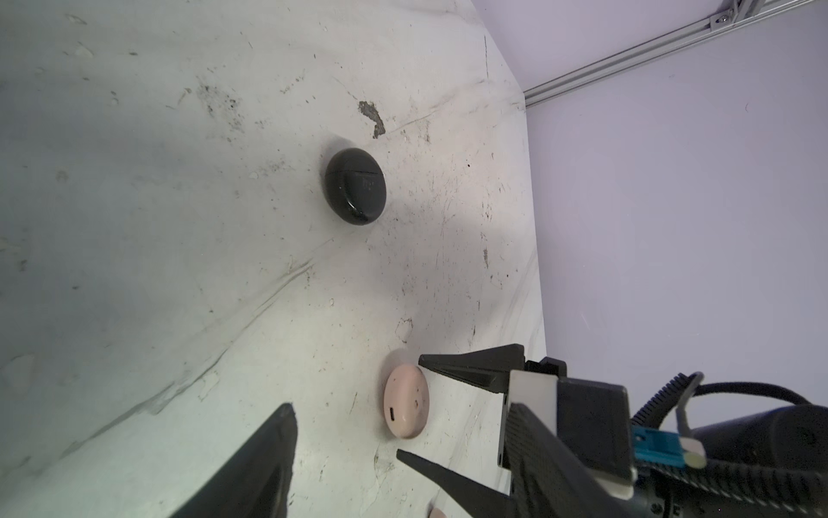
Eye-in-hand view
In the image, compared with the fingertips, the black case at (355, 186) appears higher.
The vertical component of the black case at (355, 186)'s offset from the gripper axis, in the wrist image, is 4.0 centimetres up.
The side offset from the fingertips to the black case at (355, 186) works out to 3.3 centimetres left.
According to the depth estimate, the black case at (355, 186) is 19.0 centimetres from the camera.
